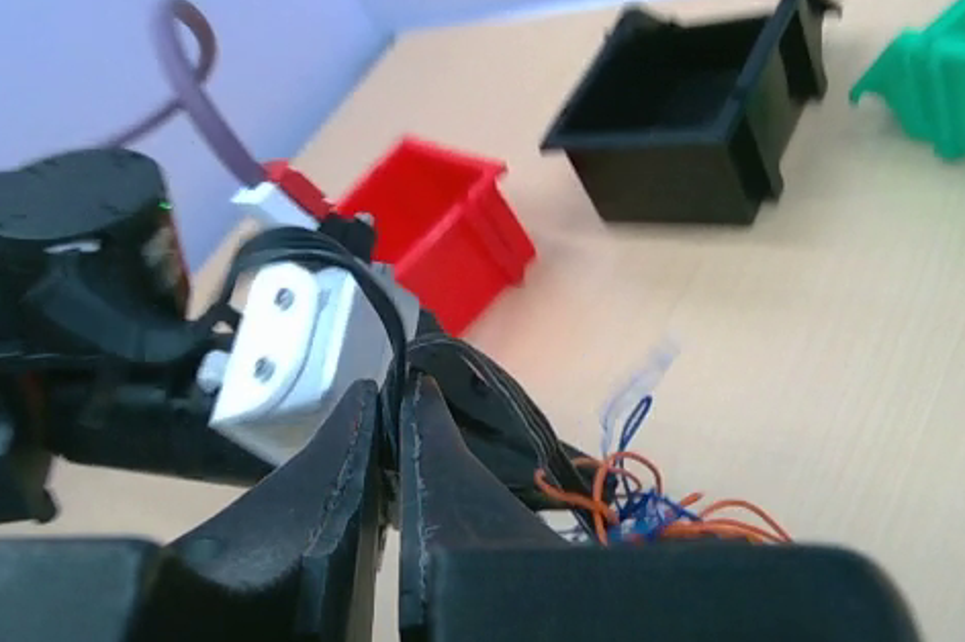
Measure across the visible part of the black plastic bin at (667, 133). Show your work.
Actual span ~ 13.3 cm
Edge pixels: (608, 38), (783, 148)
Apparent span = sqrt((783 - 608)**2 + (148 - 38)**2) = 207 px
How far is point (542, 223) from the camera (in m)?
0.566
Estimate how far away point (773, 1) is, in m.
0.601
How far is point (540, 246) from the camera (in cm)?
55.2
